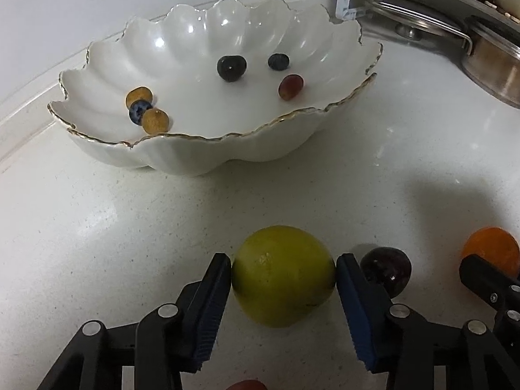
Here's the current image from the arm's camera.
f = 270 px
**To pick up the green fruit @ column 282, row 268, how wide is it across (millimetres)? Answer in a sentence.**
The width of the green fruit @ column 282, row 268 is 44mm.

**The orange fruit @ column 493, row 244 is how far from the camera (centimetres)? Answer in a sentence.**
Seen from the camera, the orange fruit @ column 493, row 244 lies at a depth of 12.3cm.

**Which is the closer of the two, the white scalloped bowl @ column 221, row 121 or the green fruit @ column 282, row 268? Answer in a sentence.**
Of the white scalloped bowl @ column 221, row 121 and the green fruit @ column 282, row 268, the shallower in depth is the green fruit.

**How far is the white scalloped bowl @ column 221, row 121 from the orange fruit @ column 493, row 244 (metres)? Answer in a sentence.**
The segment joining the white scalloped bowl @ column 221, row 121 and the orange fruit @ column 493, row 244 has a length of 0.221m.

